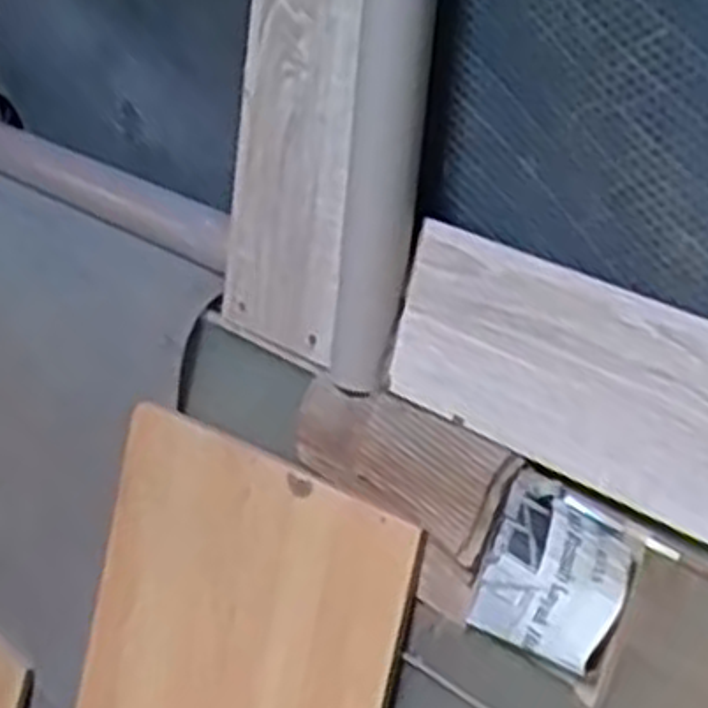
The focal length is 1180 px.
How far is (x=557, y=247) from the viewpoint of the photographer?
97.2 centimetres

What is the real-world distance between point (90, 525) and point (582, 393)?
828 millimetres

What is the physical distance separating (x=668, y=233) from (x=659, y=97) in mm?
101

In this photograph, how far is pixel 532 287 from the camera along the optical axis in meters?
0.93

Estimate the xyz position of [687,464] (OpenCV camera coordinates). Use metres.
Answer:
(0.242, 0.080, 0.863)

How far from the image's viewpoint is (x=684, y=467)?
865 mm

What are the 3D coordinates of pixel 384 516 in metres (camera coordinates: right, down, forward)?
(0.026, 0.143, 1.033)

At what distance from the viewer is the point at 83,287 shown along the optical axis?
4.634 ft

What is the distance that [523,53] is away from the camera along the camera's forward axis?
909mm

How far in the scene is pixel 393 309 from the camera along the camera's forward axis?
100.3cm

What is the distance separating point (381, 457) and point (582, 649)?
0.23m

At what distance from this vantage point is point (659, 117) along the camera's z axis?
843mm

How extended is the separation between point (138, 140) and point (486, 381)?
575 millimetres

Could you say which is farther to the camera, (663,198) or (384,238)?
(384,238)

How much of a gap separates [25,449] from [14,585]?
18.8cm

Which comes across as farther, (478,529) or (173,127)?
(173,127)

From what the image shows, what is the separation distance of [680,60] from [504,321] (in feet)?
0.78

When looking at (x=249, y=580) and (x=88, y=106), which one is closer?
(x=249, y=580)

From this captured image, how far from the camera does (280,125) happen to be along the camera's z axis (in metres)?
1.04

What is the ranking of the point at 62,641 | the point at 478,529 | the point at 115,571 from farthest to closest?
1. the point at 62,641
2. the point at 115,571
3. the point at 478,529

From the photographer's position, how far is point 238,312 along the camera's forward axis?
1.13m

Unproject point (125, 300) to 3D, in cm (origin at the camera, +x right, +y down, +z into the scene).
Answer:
(-27.3, -6.4, 140.0)

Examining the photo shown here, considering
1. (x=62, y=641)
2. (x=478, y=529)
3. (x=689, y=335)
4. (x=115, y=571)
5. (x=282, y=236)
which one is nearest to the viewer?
(x=689, y=335)
